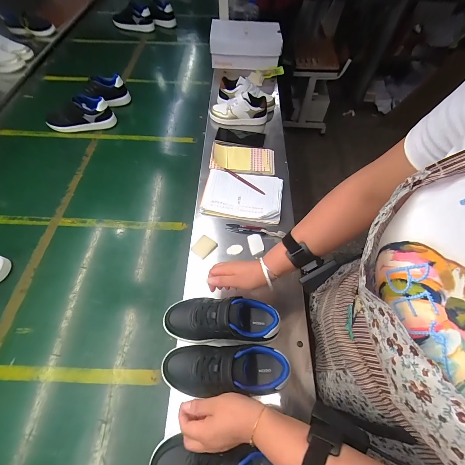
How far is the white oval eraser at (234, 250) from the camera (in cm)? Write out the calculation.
Opposite edges: (226, 249), (243, 249)
True size across the view ≈ 4.1 cm
Size in the image = 243 - 226 = 17 px
Focal length ≈ 240 px
Depth = focal length * true size / size in the image = 240 * 4.1 / 17 = 57.9 cm
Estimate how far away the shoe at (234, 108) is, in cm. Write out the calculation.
Opposite edges: (209, 109), (267, 109)
True size across the view ≈ 19.5 cm
Size in the image = 267 - 209 = 58 px
Depth = focal length * true size / size in the image = 240 * 19.5 / 58 = 80.7 cm
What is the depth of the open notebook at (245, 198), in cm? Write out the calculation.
Opposite edges: (203, 191), (281, 201)
True size across the view ≈ 21.6 cm
Size in the image = sqrt((281 - 203)^2 + (201 - 191)^2) = 79 px
Depth = focal length * true size / size in the image = 240 * 21.6 / 79 = 65.6 cm
